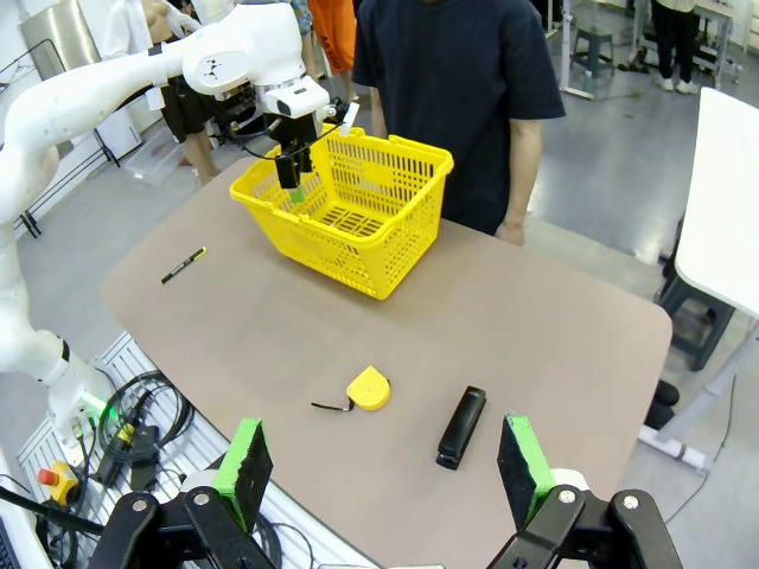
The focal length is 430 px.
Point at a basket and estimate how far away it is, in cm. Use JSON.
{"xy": [354, 248], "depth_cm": 64.8}
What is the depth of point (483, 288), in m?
0.753
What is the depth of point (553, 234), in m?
2.076
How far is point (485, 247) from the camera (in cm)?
81.3
